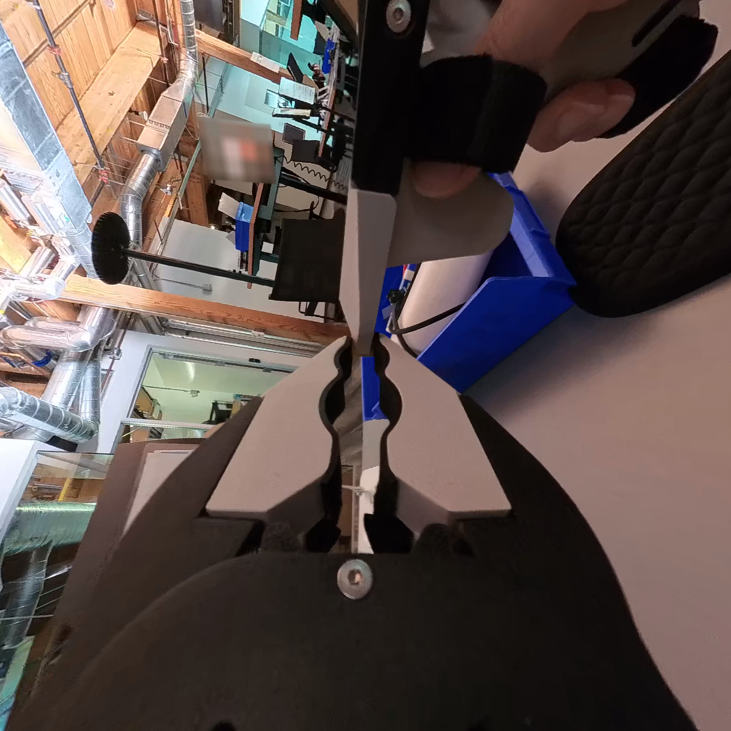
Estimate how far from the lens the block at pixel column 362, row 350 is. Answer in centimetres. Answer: 13.2
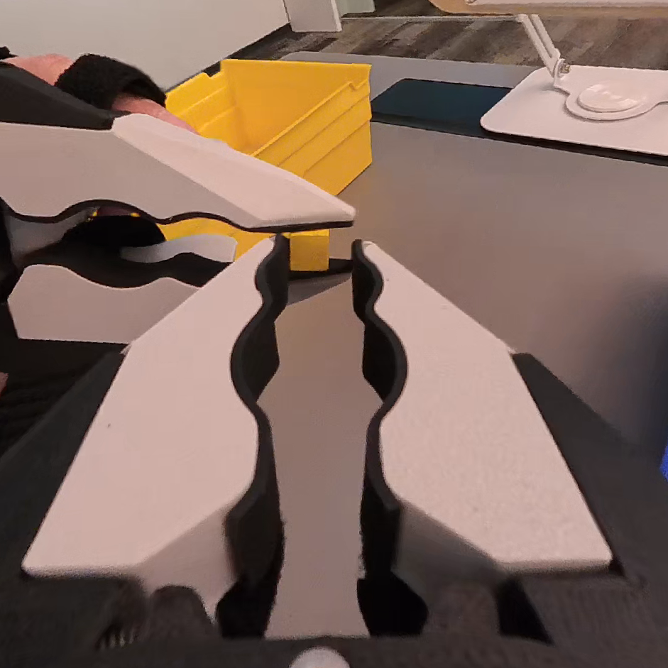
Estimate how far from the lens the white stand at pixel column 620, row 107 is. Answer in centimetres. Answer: 54.7
